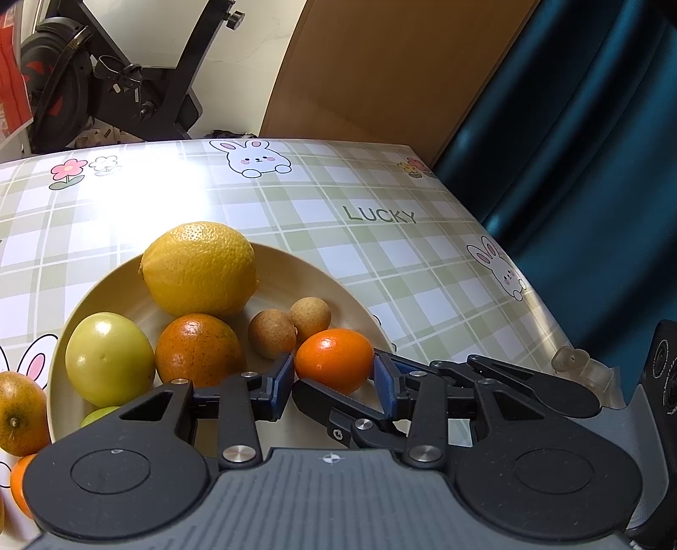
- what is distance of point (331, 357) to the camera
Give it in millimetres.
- It's about 144 millimetres away.
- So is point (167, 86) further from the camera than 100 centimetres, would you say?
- no
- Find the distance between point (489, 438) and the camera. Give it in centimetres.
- Close to 6.0 centimetres.
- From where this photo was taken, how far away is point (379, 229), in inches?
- Around 11.8 inches.
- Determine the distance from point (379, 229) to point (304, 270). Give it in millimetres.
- About 126 millimetres.
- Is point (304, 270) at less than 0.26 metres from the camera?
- yes
